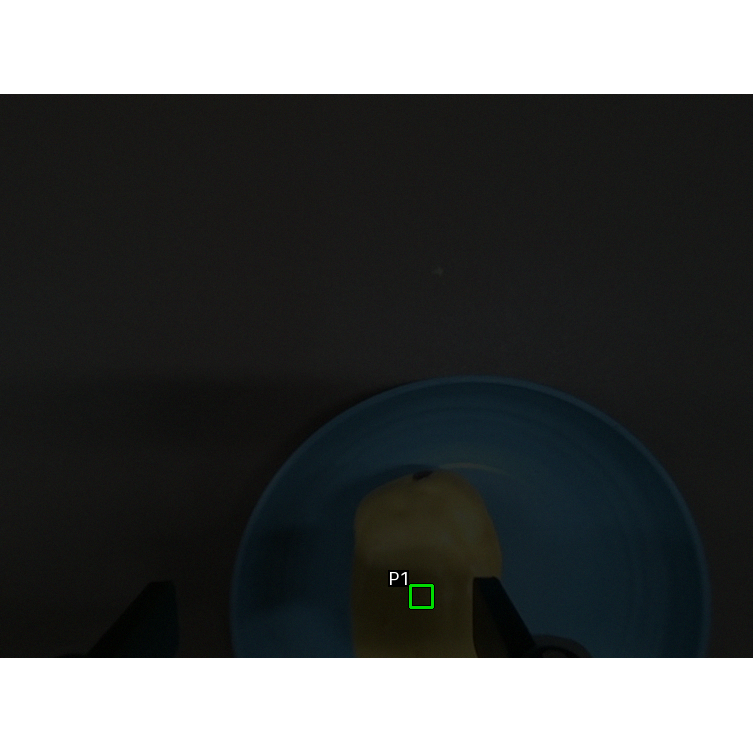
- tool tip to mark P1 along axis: 0.9 centimetres.
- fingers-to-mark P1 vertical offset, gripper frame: 0.6 centimetres down.
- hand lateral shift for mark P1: 3.3 centimetres right.
